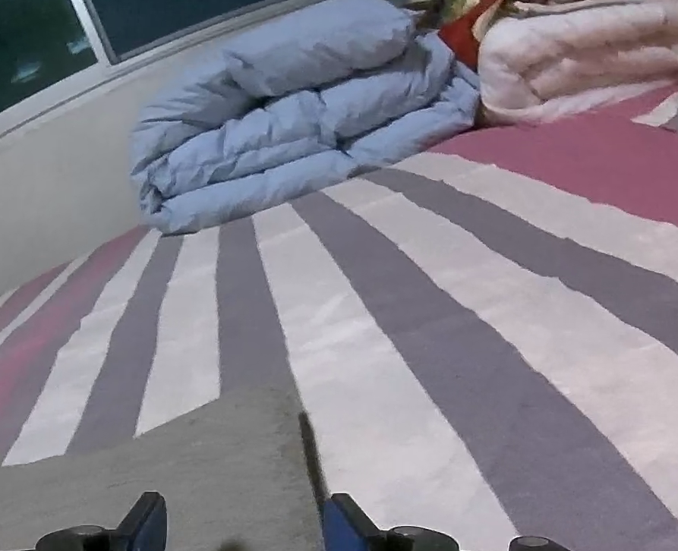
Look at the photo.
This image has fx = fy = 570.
Operator: Identify the one closer to the camera: the surface at (249, 66) or the surface at (597, 454).
Robot: The surface at (597, 454) is closest.
Operator: what is distance of the surface at (468, 357) to the camera
Give it in centimetres.
Robot: The camera is 26.4 centimetres from the surface at (468, 357).
Operator: I'm trying to tell which is farther from the camera, the surface at (623, 546) or the surface at (641, 413).
Robot: The surface at (641, 413), by depth.
